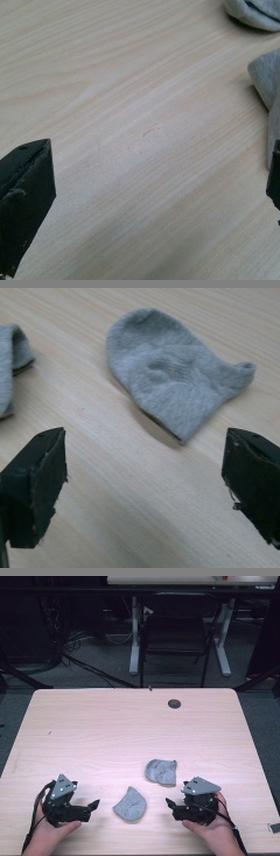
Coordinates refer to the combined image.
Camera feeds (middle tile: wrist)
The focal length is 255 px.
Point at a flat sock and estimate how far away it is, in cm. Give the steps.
Position in the image: (173, 370)
Edges: (119, 319), (220, 406)
Apparent span = √((220 − 119)² + (406 − 319)²) = 133 px
Actual span ≈ 9.3 cm
Distance = focal length × actual span / apparent span = 255 × 9.3 / 133 = 17.8 cm
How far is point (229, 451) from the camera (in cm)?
9.5
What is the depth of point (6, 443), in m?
0.15
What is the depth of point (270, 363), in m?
0.20
